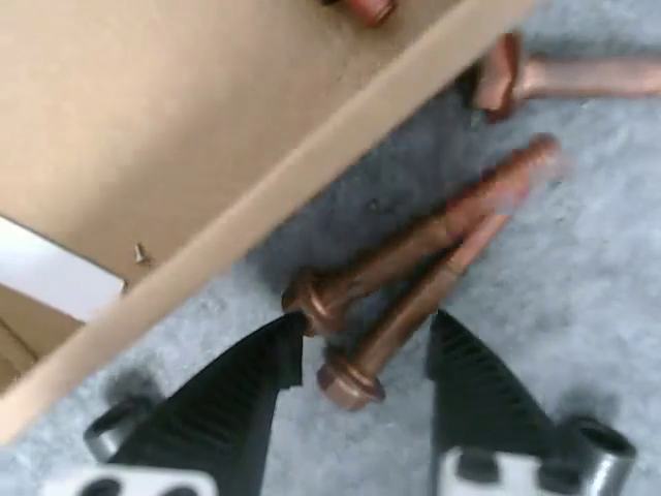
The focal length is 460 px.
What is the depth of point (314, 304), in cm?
11.5
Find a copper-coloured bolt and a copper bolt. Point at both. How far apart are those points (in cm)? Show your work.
Copper-coloured bolt: pixel (349, 382), depth ≈ 11.7 cm
Copper bolt: pixel (324, 297), depth ≈ 11.6 cm
Gap in the image plane ≈ 2.3 cm
Depth gap = 11.7 - 11.6 = 0.1 cm
Distance = √(gap in the image plane² + depth gap²) = √(2.3² + 0.1²) = 2.3 cm
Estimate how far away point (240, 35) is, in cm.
11.2
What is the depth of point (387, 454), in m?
0.138
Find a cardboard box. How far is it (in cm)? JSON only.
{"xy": [170, 128], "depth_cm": 11.7}
